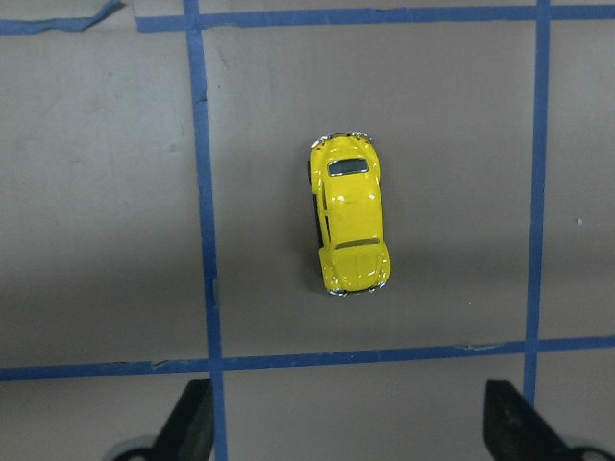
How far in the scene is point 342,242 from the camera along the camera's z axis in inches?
10.99

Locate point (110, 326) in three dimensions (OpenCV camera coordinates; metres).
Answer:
(-0.138, 0.066, 0.306)

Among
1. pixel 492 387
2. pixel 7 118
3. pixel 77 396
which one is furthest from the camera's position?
pixel 77 396

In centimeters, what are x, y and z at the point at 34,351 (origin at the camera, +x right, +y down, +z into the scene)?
(-19.2, 8.5, 30.6)

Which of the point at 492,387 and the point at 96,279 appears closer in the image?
the point at 492,387

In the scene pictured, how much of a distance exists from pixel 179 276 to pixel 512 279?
0.234 m

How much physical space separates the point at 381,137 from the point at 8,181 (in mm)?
246

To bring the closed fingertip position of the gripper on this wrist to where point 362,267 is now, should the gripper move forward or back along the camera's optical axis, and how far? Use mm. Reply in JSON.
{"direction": "forward", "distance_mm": 123}

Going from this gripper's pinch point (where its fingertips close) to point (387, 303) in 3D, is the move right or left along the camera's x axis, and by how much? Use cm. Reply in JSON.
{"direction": "right", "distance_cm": 4.2}

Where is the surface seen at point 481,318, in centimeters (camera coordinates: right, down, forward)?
(12.2, 6.4, 31.9)

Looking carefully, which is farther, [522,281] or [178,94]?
[522,281]

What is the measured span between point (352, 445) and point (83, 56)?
0.324 meters

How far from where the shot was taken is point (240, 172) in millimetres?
295

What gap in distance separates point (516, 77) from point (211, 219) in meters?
0.224

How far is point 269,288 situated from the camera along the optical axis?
0.308m

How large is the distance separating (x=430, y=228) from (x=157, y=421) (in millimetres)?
238

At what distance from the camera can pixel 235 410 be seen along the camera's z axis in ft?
1.050

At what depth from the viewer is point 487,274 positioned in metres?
0.314

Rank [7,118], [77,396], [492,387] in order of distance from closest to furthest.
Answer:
[492,387] → [7,118] → [77,396]

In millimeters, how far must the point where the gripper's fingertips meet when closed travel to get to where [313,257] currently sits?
152

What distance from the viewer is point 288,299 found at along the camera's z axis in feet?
1.016

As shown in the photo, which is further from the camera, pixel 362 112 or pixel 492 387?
pixel 362 112

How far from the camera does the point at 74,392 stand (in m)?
0.312

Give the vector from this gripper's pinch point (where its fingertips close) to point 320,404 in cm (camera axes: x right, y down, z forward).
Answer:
(-0.6, 6.9, 16.2)

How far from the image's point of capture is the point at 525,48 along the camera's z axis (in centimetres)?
29.3

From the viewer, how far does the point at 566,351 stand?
1.073 ft

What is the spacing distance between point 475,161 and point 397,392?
0.173 metres
